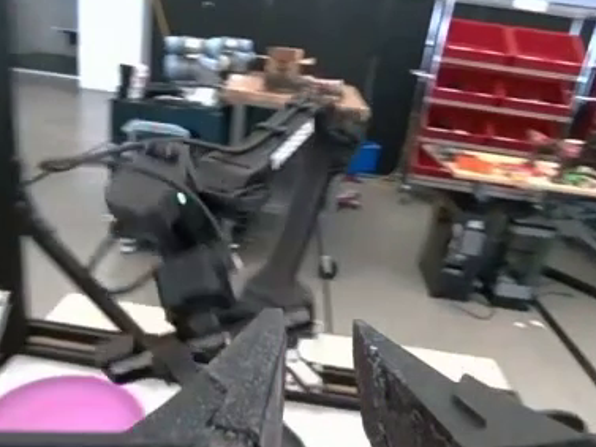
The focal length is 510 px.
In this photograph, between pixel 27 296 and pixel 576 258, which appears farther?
pixel 576 258

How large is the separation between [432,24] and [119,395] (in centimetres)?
415.3

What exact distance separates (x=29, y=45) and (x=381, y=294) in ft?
13.493

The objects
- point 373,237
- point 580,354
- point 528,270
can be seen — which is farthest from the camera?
point 373,237

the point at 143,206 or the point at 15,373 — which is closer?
the point at 143,206

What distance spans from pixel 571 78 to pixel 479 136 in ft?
2.610

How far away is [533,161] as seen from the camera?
3181 millimetres

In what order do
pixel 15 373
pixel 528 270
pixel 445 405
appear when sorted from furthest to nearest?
pixel 528 270, pixel 15 373, pixel 445 405

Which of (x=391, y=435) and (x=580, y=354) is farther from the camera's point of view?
(x=580, y=354)

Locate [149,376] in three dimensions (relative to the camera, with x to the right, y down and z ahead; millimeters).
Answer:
(-205, 211, 682)

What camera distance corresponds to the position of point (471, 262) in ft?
9.439

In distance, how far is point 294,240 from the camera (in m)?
0.667

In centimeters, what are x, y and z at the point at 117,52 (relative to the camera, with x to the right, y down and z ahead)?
(-162.0, -152.6, 449.4)

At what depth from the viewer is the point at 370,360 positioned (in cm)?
8.9

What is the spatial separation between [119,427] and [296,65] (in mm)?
2976

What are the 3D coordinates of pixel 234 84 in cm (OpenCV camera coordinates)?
(-34.4, -74.1, 273.3)

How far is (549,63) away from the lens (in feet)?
13.159

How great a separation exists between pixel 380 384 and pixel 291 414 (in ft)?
2.054

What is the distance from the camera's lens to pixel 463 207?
2.930 m

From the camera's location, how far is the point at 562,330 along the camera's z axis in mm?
2737

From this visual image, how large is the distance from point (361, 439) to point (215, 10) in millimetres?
4247

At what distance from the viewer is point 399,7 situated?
4.175 metres

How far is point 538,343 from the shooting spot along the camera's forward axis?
2.606 meters
